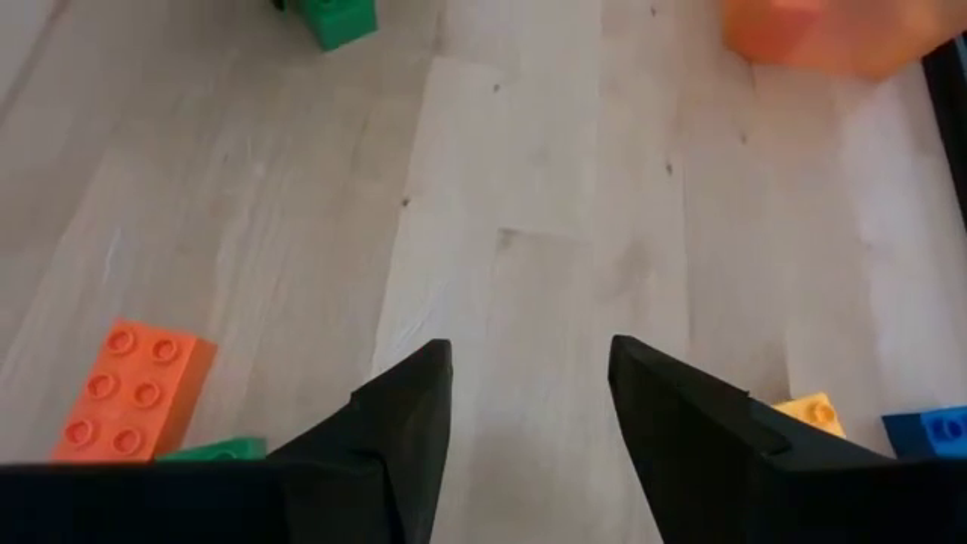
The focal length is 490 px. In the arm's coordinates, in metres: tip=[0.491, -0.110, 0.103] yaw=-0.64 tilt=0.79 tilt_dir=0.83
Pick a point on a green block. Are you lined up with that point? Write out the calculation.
Green block: at (253, 445)
Where the gripper would land if lowered straight down: (485, 420)
Offset right in the image ≈ -0.086 m
Offset up in the image ≈ -0.012 m
Image right, in the arm's axes = (cos(yaw), sin(yaw)) = (cos(-0.64), sin(-0.64)) = (0.802, -0.597)
Image up, in the arm's axes = (-sin(yaw), cos(yaw)) = (0.597, 0.802)
Move = offset right * image right + offset up * image up = -0.086 * (0.802, -0.597) + (-0.012) * (0.597, 0.802) = (-0.076, 0.042) m
Target = tip + move = (0.491, -0.110) + (-0.076, 0.042) = (0.415, -0.068) m
Length of the move = sqrt((-0.076)^2 + 0.042^2) = 0.087 m
Lined up (within 0.02 m)? 0.087 >= 0.02, so no
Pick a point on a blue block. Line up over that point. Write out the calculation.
Blue block: at (928, 435)
Where the gripper would land if lowered straight down: (485, 420)
Offset right in the image ≈ 0.182 m
Offset up in the image ≈ -0.005 m
Image right, in the arm's axes = (cos(yaw), sin(yaw)) = (cos(-0.64), sin(-0.64)) = (0.802, -0.597)
Image up, in the arm's axes = (-sin(yaw), cos(yaw)) = (0.597, 0.802)
Move = offset right * image right + offset up * image up = 0.182 * (0.802, -0.597) + (-0.005) * (0.597, 0.802) = (0.143, -0.113) m
Target = tip + move = (0.491, -0.110) + (0.143, -0.113) = (0.634, -0.223) m
Length of the move = sqrt(0.143^2 + (-0.113)^2) = 0.182 m
Already lined up (within 0.02 m)? 0.182 >= 0.02, so no
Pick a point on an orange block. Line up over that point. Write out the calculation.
Orange block: at (132, 410)
Where the gripper would land if lowered straight down: (485, 420)
Offset right in the image ≈ -0.127 m
Offset up in the image ≈ -0.002 m
Image right, in the arm's axes = (cos(yaw), sin(yaw)) = (cos(-0.64), sin(-0.64)) = (0.802, -0.597)
Image up, in the arm's axes = (-sin(yaw), cos(yaw)) = (0.597, 0.802)
Move = offset right * image right + offset up * image up = -0.127 * (0.802, -0.597) + (-0.002) * (0.597, 0.802) = (-0.103, 0.074) m
Target = tip + move = (0.491, -0.110) + (-0.103, 0.074) = (0.388, -0.036) m
Length of the move = sqrt((-0.103)^2 + 0.074^2) = 0.127 m
Already lined up (within 0.02 m)? 0.127 >= 0.02, so no
